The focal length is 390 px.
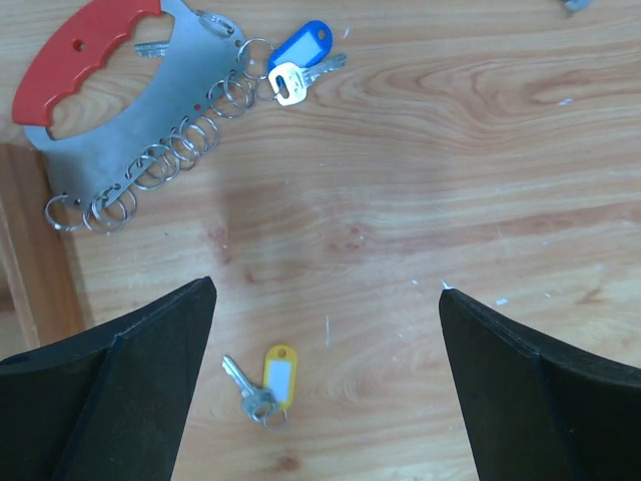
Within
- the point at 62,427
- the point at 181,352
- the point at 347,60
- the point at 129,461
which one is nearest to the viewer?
the point at 62,427

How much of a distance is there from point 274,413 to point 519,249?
215mm

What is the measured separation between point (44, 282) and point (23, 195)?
0.05 metres

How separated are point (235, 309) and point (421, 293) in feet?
0.43

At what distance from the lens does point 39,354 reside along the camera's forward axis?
77mm

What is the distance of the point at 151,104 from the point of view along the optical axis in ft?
0.79

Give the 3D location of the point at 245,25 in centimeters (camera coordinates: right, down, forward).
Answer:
(-5.1, -13.8, 24.6)

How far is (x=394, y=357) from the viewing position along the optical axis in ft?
0.94

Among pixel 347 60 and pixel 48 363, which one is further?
pixel 347 60

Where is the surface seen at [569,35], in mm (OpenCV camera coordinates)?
(172, -148, 275)

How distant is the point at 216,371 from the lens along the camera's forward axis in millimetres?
270

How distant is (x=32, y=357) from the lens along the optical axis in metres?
0.07

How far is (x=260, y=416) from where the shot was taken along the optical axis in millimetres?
277

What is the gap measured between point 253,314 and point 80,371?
201 millimetres

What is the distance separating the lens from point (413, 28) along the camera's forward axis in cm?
26.0

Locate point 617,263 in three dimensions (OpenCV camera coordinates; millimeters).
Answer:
(227, 15, 302)

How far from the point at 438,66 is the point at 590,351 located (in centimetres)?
25.0

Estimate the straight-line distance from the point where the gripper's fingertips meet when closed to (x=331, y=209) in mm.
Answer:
125

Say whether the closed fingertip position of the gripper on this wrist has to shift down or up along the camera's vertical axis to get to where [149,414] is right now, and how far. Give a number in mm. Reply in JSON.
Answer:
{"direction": "down", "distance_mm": 25}

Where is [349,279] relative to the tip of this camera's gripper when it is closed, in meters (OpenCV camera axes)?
(0.016, 0.006, 0.126)

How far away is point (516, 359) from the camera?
0.289 feet

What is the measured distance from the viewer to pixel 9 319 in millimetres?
245

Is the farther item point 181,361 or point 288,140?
point 288,140

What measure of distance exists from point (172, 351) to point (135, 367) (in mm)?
21

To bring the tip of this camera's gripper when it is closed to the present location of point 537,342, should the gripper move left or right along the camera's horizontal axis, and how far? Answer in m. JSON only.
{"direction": "right", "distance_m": 0.050}

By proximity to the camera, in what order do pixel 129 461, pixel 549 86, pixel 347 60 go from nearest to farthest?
1. pixel 129 461
2. pixel 347 60
3. pixel 549 86

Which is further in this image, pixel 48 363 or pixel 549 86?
pixel 549 86
